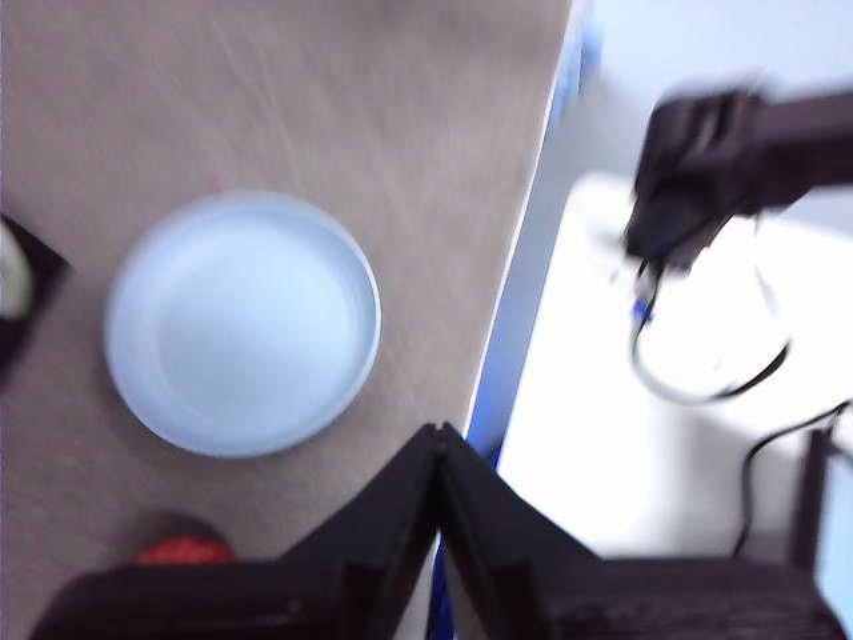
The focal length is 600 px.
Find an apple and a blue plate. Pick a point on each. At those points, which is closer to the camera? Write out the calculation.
Apple: pixel (180, 548), depth: about 39.0 cm
Blue plate: pixel (243, 323), depth: about 46.7 cm
Comparison: 39.0 < 46.7
Closer: apple
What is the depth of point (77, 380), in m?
0.454
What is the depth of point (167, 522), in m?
0.425
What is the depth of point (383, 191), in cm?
51.0
